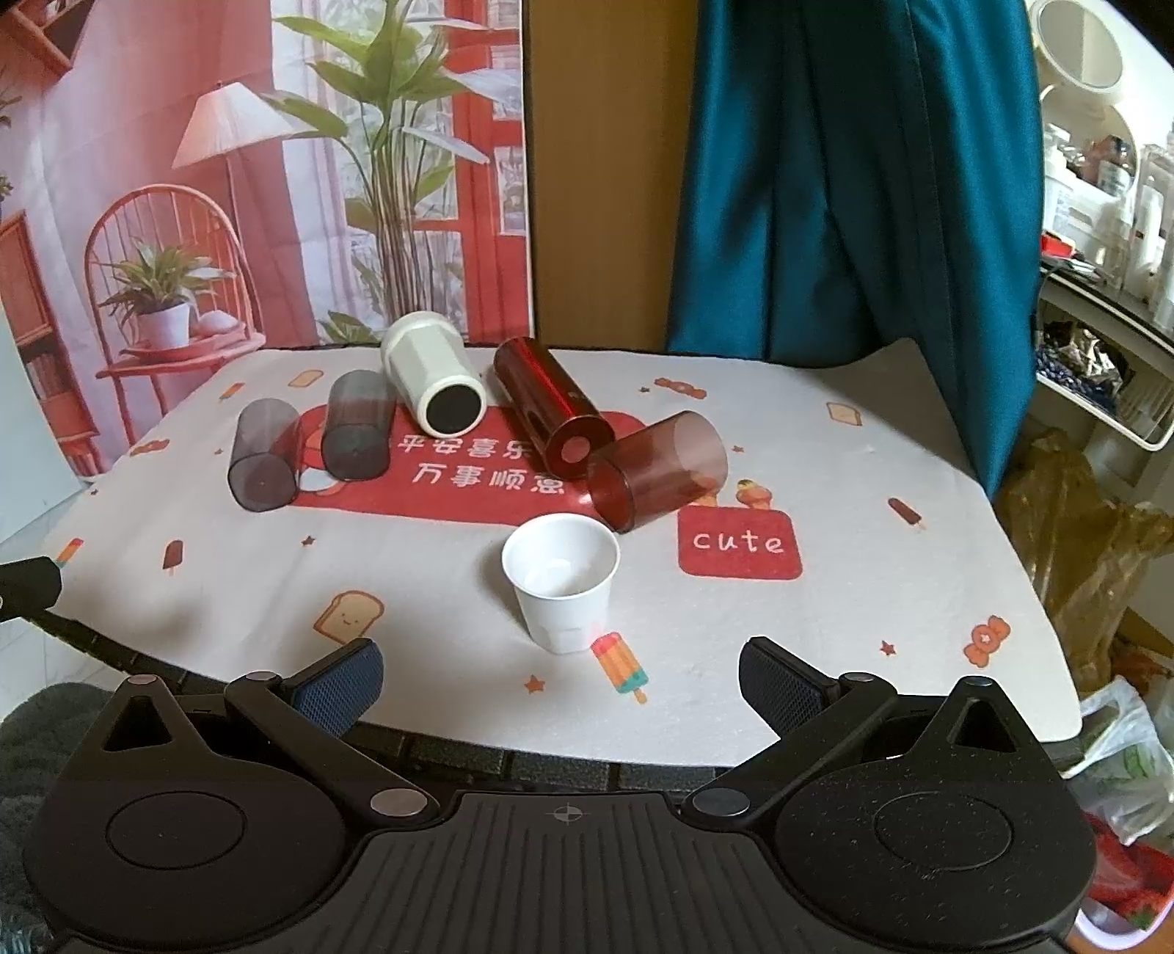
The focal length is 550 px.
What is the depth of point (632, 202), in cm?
61.8
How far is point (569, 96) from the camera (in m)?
0.589
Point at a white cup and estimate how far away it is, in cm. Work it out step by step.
Pixel: (560, 561)
Edges: (546, 648), (568, 514)
Size in the image = √((568 - 546)² + (648 - 514)²) = 136 px
Actual size ≈ 8.4 cm
Distance from the camera = focal length × actual size / size in the image = 550 × 8.4 / 136 = 34.0 cm
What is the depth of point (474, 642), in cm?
34.3
